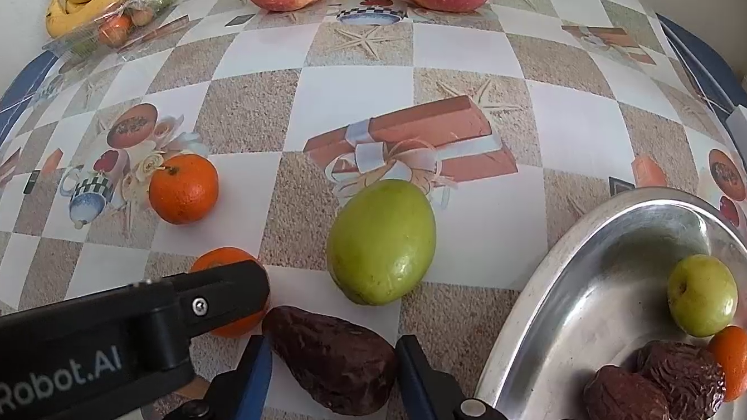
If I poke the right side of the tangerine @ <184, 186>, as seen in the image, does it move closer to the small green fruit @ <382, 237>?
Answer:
No.
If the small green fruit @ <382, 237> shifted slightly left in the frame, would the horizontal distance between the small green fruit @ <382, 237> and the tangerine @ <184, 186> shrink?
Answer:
Yes.
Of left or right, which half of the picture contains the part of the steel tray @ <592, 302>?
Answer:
Right.
